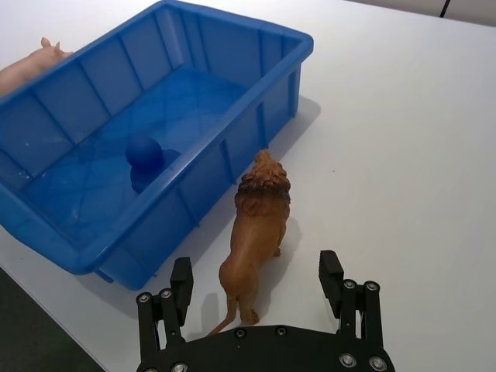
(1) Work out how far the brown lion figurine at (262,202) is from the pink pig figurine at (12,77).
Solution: 296 mm.
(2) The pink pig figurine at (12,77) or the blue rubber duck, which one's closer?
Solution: The blue rubber duck.
